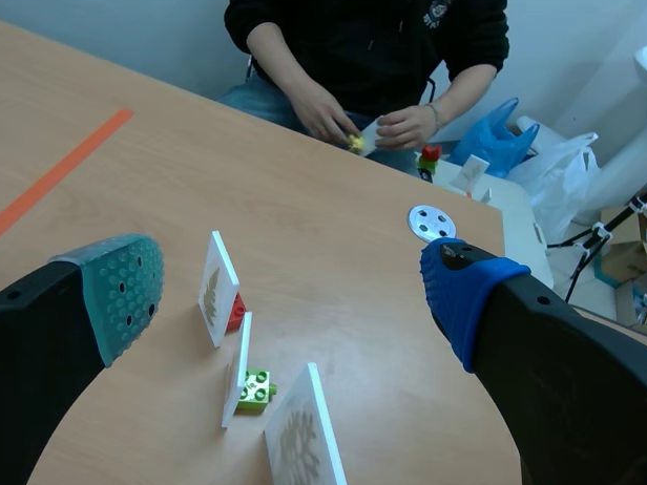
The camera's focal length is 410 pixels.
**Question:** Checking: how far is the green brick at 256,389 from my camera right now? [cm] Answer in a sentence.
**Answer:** It's about 38.1 cm away.

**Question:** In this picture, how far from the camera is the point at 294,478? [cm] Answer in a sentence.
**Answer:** That's 29.3 cm.

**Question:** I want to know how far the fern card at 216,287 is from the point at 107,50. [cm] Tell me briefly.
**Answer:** roughly 104.6 cm

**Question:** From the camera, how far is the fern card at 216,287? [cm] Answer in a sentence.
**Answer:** It's about 37.4 cm away.

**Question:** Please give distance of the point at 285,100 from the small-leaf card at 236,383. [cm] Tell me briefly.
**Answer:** Estimated: 79.7 cm.

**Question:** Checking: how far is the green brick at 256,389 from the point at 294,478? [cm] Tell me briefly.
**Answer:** About 10.2 cm apart.

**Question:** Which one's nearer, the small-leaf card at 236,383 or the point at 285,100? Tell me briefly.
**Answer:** Going with the small-leaf card at 236,383.

